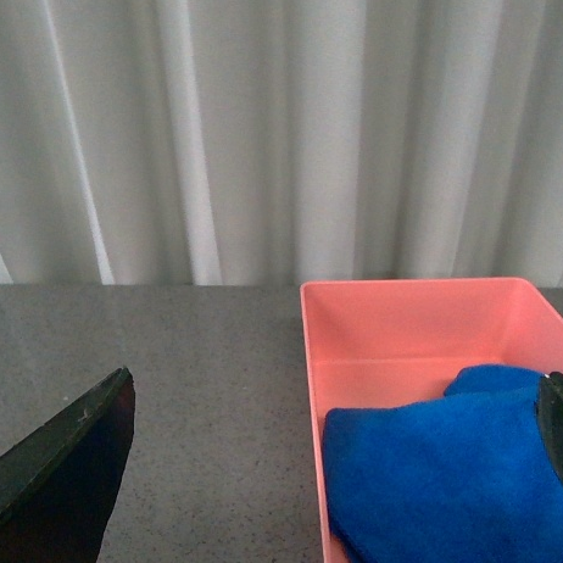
Operator: how far is the hand from the towel @ column 446, row 478 at the finger tips
Robot: 30.6 cm.
